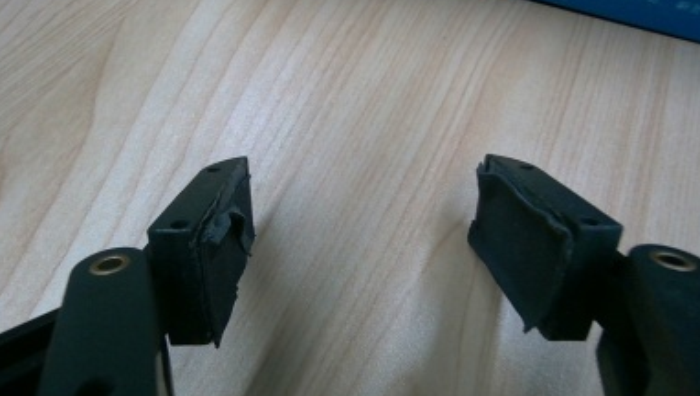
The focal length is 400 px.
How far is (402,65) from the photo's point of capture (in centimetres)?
13.1

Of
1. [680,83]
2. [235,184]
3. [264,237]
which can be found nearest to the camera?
[235,184]

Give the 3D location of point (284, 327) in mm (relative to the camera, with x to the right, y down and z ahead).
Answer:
(-16, 31, 96)

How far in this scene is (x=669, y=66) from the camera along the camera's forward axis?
0.13 metres

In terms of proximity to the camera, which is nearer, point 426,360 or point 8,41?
point 426,360

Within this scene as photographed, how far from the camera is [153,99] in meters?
0.12

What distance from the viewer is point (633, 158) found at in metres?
0.12

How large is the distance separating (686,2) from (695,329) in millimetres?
123

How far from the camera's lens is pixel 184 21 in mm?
138

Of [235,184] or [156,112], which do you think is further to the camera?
[156,112]

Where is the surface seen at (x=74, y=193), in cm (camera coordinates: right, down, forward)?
(-7.8, -0.1, 10.9)

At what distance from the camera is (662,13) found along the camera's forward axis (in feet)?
0.43

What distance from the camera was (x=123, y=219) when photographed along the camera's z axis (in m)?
0.11

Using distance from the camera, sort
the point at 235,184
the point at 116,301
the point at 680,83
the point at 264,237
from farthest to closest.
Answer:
the point at 680,83, the point at 264,237, the point at 235,184, the point at 116,301

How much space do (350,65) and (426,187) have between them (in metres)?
0.05

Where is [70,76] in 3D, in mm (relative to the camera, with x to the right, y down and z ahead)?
(-92, -40, 127)

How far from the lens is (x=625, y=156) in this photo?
0.12 m

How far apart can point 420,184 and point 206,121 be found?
6.7 cm

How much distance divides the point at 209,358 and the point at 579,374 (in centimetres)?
8.7

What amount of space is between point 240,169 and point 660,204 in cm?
11.4

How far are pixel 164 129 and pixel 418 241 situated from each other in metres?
0.08

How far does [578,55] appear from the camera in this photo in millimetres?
134

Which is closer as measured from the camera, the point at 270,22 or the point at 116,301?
the point at 116,301
